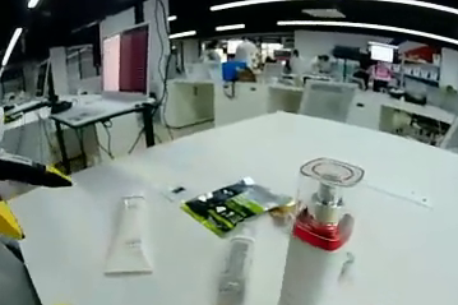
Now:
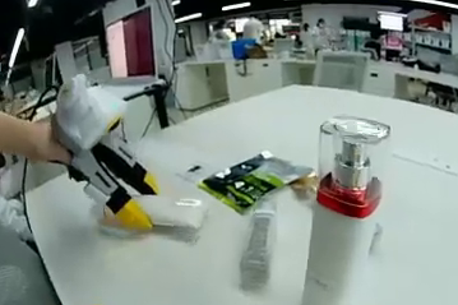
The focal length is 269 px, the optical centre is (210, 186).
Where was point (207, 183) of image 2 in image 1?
[189, 205]
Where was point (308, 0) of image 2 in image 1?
[301, 26]
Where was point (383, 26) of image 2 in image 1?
[373, 56]
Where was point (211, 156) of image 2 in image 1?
[194, 178]
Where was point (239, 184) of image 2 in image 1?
[220, 209]
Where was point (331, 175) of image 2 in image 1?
[306, 211]
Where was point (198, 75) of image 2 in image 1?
[186, 93]
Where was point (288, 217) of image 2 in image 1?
[266, 243]
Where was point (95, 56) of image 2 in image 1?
[86, 64]
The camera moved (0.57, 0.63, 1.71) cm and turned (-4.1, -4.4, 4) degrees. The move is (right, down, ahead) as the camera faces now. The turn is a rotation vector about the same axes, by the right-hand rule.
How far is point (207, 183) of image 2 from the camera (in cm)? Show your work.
Same point in image 1: (189, 205)
Lens distortion: small
With the camera's turn undone = (189, 205) rotated by (4.1, 4.4, -4) degrees = (210, 186)
Disparity in x = 210 - 207 = 3 px, too small to triangulate
Estimated depth ~ 44.4 cm
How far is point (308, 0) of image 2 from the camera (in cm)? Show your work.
Same point in image 1: (301, 26)
Lens distortion: too large to triangulate
Estimated depth ~ 454.5 cm
